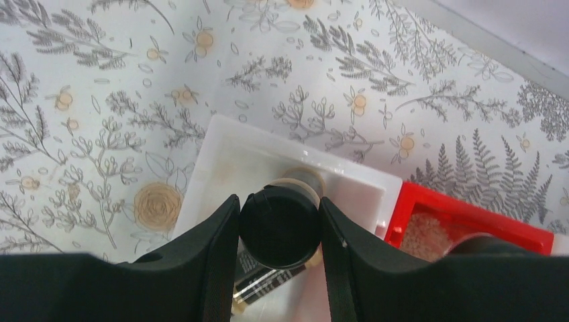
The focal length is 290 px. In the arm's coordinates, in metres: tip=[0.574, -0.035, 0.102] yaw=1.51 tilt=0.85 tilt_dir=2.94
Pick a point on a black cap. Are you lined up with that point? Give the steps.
Black cap: at (279, 217)
Where the gripper would land if lowered straight down: (281, 200)
Error right in the image: about -0.005 m
Error up in the image: about -0.002 m
Image right, in the arm's axes = (cos(yaw), sin(yaw)) = (cos(1.51), sin(1.51)) = (0.061, 0.998)
Image up, in the arm's axes = (-sin(yaw), cos(yaw)) = (-0.998, 0.061)
Move = error right * image right + error up * image up = -0.005 * (0.061, 0.998) + (-0.002) * (-0.998, 0.061) = (0.002, -0.005) m
New position = tip + move = (0.574, -0.035) + (0.002, -0.005) = (0.576, -0.040) m
Distance to move = sqrt(0.002^2 + (-0.005)^2) = 0.005 m
Lined up (within 0.02 m)? 0.005 < 0.02, so yes
